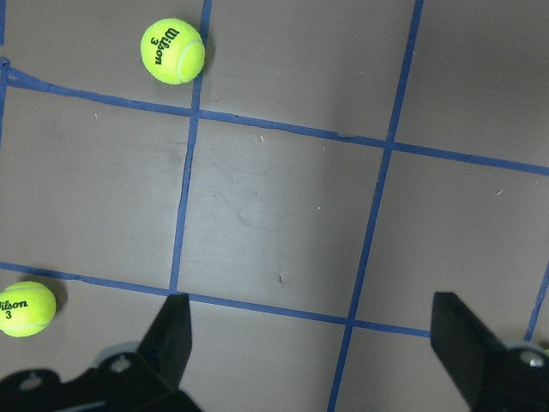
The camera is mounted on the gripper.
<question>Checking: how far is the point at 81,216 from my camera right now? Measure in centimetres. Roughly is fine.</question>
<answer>51cm</answer>
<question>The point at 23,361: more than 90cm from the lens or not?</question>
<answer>No</answer>
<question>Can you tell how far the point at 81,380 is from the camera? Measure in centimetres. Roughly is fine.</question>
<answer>10cm</answer>
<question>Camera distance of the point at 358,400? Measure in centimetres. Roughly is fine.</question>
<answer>56cm</answer>
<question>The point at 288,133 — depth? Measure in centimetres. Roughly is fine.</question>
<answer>49cm</answer>
